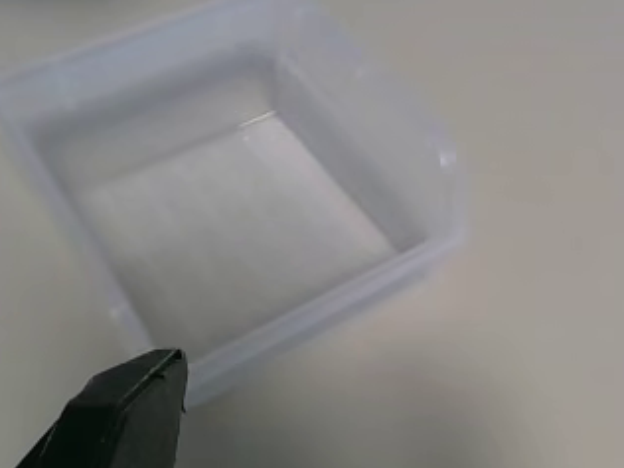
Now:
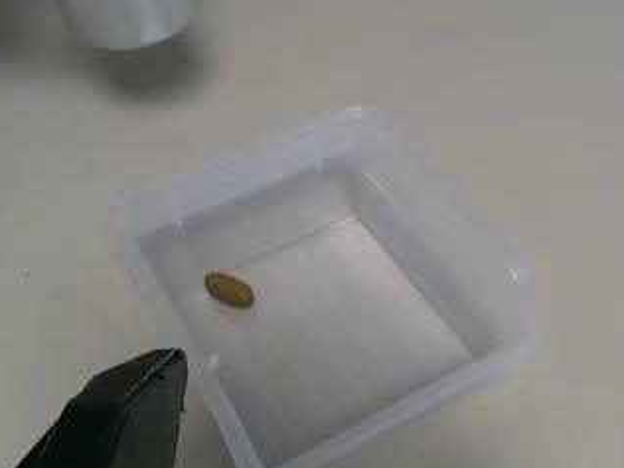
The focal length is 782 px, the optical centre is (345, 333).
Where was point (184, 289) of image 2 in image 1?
[81, 184]
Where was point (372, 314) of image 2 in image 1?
[289, 210]
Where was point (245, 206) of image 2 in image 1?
[147, 91]
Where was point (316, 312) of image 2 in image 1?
[228, 208]
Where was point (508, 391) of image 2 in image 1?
[436, 289]
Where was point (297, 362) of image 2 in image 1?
[205, 260]
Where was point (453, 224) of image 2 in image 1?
[377, 111]
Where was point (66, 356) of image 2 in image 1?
out of view
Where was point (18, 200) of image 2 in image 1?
out of view
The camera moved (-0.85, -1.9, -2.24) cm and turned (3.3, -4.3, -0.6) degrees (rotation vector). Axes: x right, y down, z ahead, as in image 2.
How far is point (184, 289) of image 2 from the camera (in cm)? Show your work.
Match in image 1: (81, 184)
Lens distortion: small
Without the rotation = (81, 184) rotated by (-3.3, 4.3, 0.6) degrees = (148, 231)
Shift in y = 231 - 289 = -58 px
Pixels from centre = 231 - 333 = -102 px
Depth = (focal length * move down - pixels from centre * move ahead) / shift = (782 * (-1.9) - (-102) * (-2.24)) / (-58) = (-1485.8 - 228.48) / (-58) = -1714.28 / (-58) = 29.6 cm
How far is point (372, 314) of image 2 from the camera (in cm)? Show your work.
Match in image 1: (289, 210)
Lens distortion: small
Without the rotation = (289, 210) rotated by (-3.3, 4.3, 0.6) degrees = (349, 256)
Shift in y = 256 - 314 = -58 px
Pixels from centre = 256 - 333 = -77 px
Depth = (focal length * move down - pixels from centre * move ahead) / shift = (782 * (-1.9) - (-77) * (-2.24)) / (-58) = (-1485.8 - 172.48) / (-58) = -1658.28 / (-58) = 28.6 cm
